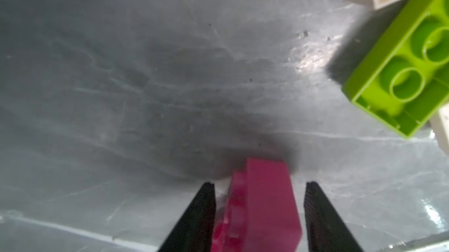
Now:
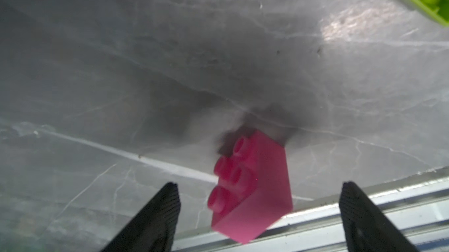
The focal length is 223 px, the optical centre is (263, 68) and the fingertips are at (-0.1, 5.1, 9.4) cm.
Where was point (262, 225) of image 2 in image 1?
out of view
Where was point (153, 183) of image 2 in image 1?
out of view
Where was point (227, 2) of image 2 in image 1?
[213, 104]
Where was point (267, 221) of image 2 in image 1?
out of view
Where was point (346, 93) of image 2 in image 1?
[322, 179]
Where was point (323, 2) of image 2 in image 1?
[301, 106]
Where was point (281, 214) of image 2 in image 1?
out of view
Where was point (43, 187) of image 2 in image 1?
out of view
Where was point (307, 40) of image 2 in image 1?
[287, 135]
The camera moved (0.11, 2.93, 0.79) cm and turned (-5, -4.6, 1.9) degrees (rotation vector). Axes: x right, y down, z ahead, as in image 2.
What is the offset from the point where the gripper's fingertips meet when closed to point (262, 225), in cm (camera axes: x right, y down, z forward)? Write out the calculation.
Same point in image 1: out of view, so can't triangulate
Depth by eye ≈ 9.5 cm
Right of the camera ≈ 0.0 cm
Down from the camera ≈ 6.3 cm
Offset = (right, down, depth) - fingertips = (0.0, 6.3, 9.5) - (-0.1, 5.1, 9.4) = (0.1, 1.2, 0.1) cm
Between the fingers? maybe
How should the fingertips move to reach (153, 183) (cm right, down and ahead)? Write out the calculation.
Same point in image 1: out of view, so can't triangulate
Depth by eye ≈ 12.5 cm
Right of the camera ≈ -6.2 cm
Down from the camera ≈ 6.0 cm
Offset = (right, down, depth) - fingertips = (-6.2, 6.0, 12.5) - (-0.1, 5.1, 9.4) = (-6.1, 0.9, 3.1) cm
Between the fingers? no
